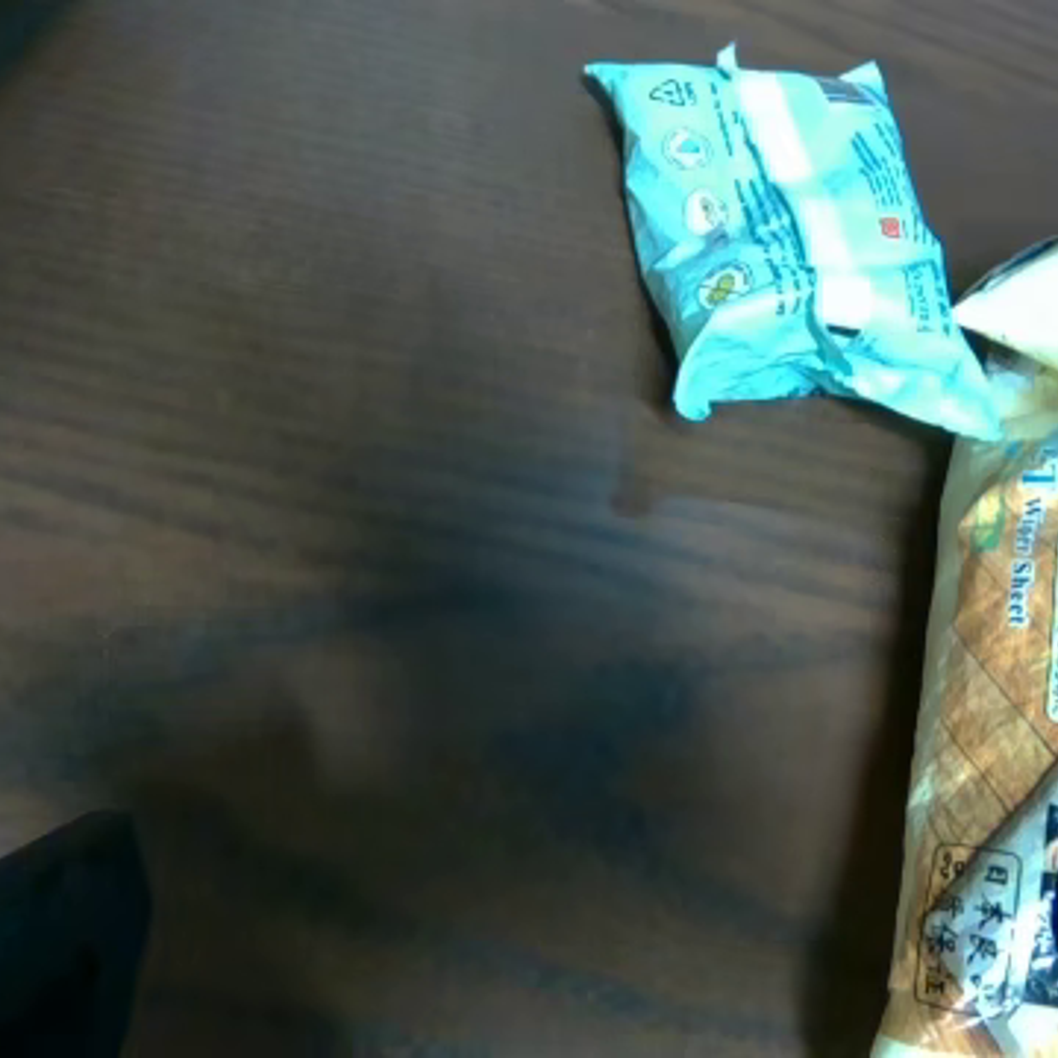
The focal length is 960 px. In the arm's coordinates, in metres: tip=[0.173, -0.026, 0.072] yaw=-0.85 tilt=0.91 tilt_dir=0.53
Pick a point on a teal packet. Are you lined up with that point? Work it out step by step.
Teal packet: at (780, 218)
Spot straight below the gripper: (475, 910)
Error right in the picture ≈ 0.057 m
Error up in the picture ≈ 0.147 m
Picture right, in the arm's axes = (cos(yaw), sin(yaw)) = (cos(-0.85), sin(-0.85)) = (0.660, -0.751)
Picture up, in the arm's axes = (-sin(yaw), cos(yaw)) = (0.751, 0.660)
Move = error right × picture right + error up × picture up = 0.057 × (0.660, -0.751) + 0.147 × (0.751, 0.660) = (0.148, 0.054) m
Target = tip + move = (0.173, -0.026) + (0.148, 0.054) = (0.321, 0.028) m
Length of the move = √(0.148² + 0.054²) = 0.158 m
Lined up (within 0.02 m)? 0.158 ≥ 0.02, so no
